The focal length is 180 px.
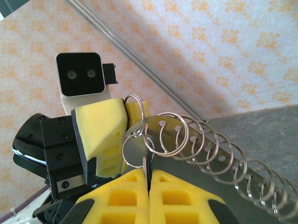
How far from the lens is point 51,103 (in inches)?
28.47

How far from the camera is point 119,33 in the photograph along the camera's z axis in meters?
0.805

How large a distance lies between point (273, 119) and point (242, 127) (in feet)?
0.352

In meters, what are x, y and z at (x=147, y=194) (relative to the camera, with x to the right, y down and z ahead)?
(-0.001, 0.031, 0.068)

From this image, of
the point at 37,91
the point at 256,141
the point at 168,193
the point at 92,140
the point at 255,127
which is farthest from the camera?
the point at 37,91

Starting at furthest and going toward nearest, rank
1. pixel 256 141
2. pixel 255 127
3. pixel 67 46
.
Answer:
pixel 67 46 → pixel 255 127 → pixel 256 141

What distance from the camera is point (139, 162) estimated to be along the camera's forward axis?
112 millimetres

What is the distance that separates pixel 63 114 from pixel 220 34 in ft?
2.093

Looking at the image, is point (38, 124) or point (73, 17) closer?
point (38, 124)

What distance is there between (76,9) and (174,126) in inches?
35.02

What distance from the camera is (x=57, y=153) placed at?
0.152m

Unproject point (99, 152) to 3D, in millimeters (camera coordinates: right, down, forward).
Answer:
(-30, 25, 108)

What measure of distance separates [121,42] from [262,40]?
1.909ft

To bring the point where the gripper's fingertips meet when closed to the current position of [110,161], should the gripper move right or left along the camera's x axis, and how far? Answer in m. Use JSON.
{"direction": "left", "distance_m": 0.027}

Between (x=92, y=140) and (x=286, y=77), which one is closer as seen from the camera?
(x=92, y=140)

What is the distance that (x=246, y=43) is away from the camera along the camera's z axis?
49.0cm

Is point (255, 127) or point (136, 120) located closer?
point (136, 120)

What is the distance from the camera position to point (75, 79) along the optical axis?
0.570ft

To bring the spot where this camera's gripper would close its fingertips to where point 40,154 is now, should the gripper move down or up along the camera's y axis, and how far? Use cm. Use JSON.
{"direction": "down", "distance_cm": 2.3}

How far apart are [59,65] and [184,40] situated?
0.527 m

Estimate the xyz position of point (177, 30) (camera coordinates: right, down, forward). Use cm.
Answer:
(8.9, -26.2, 60.0)

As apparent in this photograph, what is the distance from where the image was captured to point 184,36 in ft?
1.976

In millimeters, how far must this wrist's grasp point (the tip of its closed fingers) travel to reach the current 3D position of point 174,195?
24

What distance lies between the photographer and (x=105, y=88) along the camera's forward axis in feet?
0.612

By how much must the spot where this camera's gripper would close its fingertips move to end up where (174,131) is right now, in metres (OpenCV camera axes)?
(0.014, -0.023, 0.015)

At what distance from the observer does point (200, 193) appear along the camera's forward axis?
0.068 m

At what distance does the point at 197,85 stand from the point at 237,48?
26.4 centimetres
